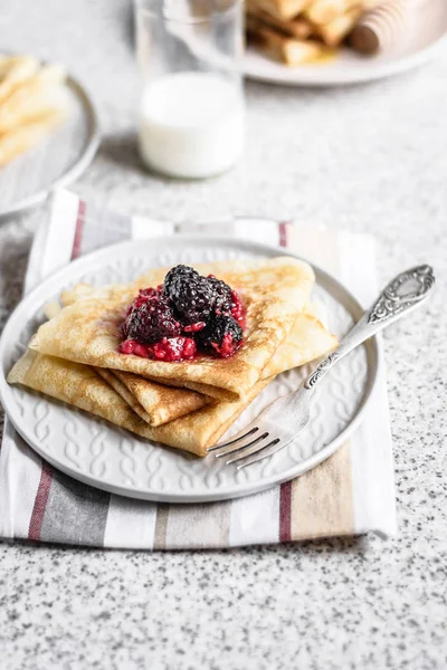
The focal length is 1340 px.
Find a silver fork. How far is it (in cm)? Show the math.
Position in the image: (300, 401)
Edge pixels: (228, 463), (429, 267)
Apparent span = √((429 - 228)² + (463 - 267)²) = 281 px
Physical span ≈ 13.8 cm
Depth = focal length × physical span / apparent span = 1340 × 13.8 / 281 = 65.8 cm
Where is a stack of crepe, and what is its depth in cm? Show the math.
Position in the image: (176, 384)
Edge pixels: (10, 382), (325, 328)
Apparent span = √((325 - 10)² + (382 - 328)²) = 320 px
Physical span ≈ 15.8 cm
Depth = focal length × physical span / apparent span = 1340 × 15.8 / 320 = 66.2 cm
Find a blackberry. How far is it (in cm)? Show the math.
Position in the image: (150, 321)
Edge pixels: (122, 326), (174, 317)
Apparent span = √((174 - 122)² + (326 - 317)²) = 53 px
Physical span ≈ 2.6 cm
Depth = focal length × physical span / apparent span = 1340 × 2.6 / 53 = 65.7 cm
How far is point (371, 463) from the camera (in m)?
0.639
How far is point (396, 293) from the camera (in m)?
0.727
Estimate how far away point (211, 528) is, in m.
0.614
